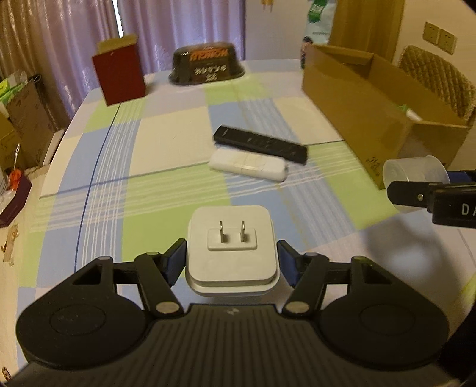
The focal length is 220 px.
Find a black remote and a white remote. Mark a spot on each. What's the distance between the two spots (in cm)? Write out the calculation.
Black remote: pixel (260, 144), depth ≈ 33.9 cm
White remote: pixel (248, 165), depth ≈ 30.9 cm
Gap across the image ≈ 4.2 cm
Depth gap = 33.9 - 30.9 = 3.0 cm
Straight-line distance = √(gap across the image² + depth gap²) = √(4.2² + 3.0²) = 5.2 cm
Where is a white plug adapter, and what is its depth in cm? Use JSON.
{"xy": [231, 250], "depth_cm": 12.8}
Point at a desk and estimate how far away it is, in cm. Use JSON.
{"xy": [166, 143], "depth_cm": 36.9}
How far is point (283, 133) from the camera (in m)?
0.379
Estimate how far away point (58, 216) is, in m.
0.268
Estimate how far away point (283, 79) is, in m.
0.541
